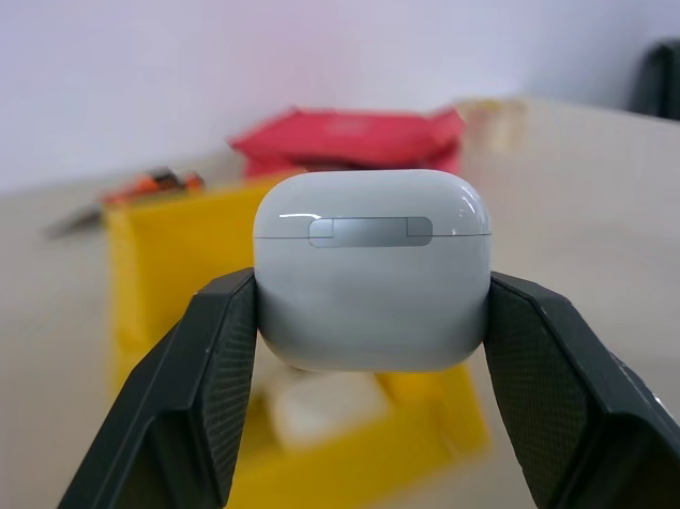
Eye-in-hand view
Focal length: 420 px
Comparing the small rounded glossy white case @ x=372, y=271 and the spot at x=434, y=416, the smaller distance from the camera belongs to the small rounded glossy white case @ x=372, y=271.
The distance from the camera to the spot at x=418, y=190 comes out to 89mm.
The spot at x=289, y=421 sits 184mm from the camera.
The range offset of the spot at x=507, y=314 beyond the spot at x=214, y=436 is 22mm.
